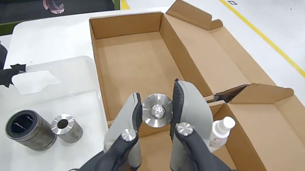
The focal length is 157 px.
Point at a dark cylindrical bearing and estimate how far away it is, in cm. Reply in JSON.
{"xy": [28, 130], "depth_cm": 23.8}
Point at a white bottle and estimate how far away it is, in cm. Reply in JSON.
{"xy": [221, 131], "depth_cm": 20.9}
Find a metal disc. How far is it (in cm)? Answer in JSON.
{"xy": [157, 113], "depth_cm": 12.2}
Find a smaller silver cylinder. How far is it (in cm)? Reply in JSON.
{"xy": [66, 128], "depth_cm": 26.6}
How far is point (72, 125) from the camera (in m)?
0.27
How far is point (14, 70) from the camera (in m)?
0.26
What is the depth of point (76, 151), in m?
0.30
